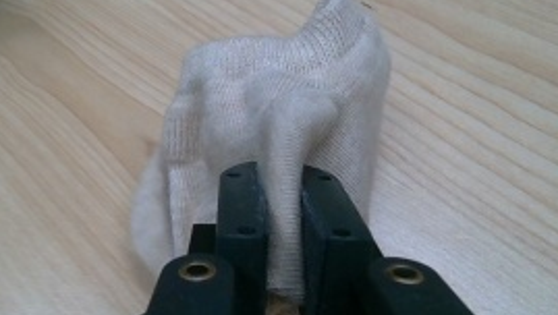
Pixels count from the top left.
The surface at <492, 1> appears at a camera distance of 0.19 m.
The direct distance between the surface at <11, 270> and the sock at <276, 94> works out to 0.11 m.
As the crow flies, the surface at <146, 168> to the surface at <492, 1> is 0.15 m.
